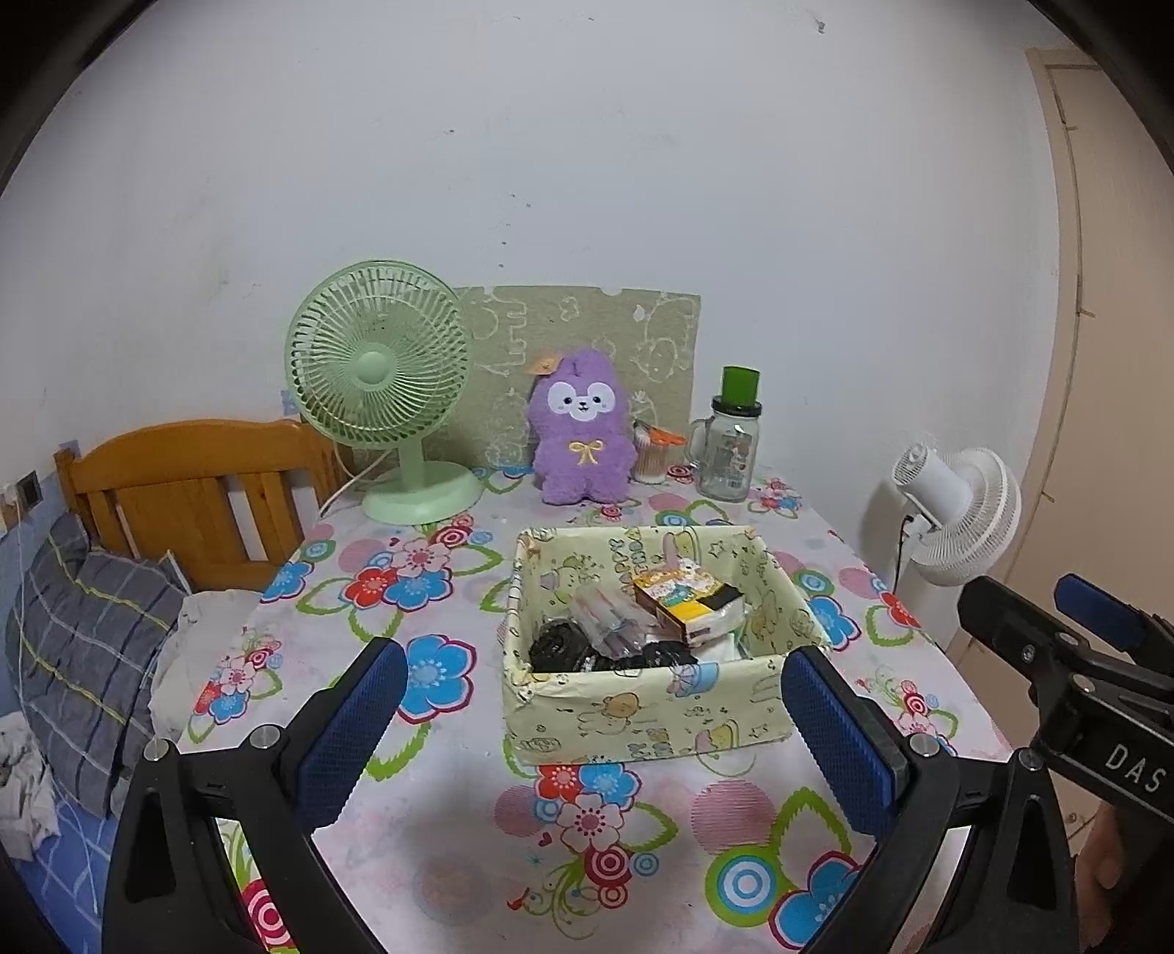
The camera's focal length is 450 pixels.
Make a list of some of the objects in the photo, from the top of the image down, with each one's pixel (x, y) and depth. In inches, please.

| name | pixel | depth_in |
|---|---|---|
| green electric fan | [377, 356] | 15.6 |
| purple plush toy | [577, 412] | 23.0 |
| cotton swab container | [654, 446] | 25.2 |
| glass mason jar mug | [721, 448] | 23.6 |
| white electric fan | [968, 502] | 24.2 |
| clear plastic package | [618, 628] | 10.6 |
| yellow cardboard box | [703, 708] | 9.4 |

